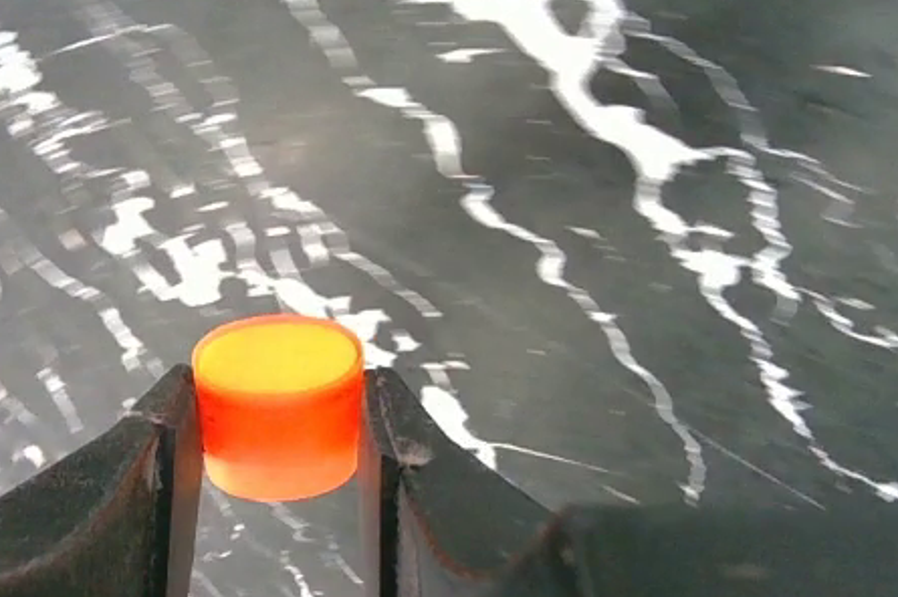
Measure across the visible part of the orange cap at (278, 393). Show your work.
Actual span ≈ 3.2 cm
Edge pixels: (278, 315), (278, 501)
Apparent span = 501 - 315 = 186 px
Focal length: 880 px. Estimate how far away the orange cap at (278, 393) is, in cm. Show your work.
Depth = focal length * actual span / apparent span = 880 * 3.2 / 186 = 15.1 cm
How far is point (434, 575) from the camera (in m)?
0.075
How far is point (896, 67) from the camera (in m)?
0.163
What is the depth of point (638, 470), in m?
0.229
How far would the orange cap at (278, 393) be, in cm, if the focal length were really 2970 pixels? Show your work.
Depth = focal length * actual span / apparent span = 2970 * 3.2 / 186 = 51.1 cm
